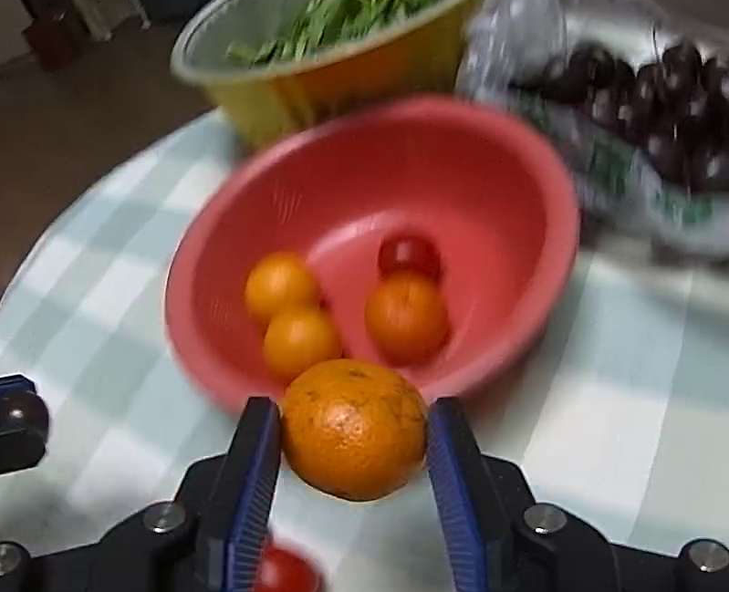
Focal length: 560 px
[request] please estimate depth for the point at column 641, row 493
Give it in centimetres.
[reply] About 19.4 cm.
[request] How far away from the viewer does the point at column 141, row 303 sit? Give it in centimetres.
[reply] About 35.4 cm.
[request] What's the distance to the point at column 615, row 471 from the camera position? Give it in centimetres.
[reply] About 20.4 cm.
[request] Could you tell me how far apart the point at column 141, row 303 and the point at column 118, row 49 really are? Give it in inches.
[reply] About 102.5 in.
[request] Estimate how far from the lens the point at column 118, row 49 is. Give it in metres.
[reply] About 2.387 m.
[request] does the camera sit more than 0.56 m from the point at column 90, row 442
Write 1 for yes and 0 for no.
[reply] 0
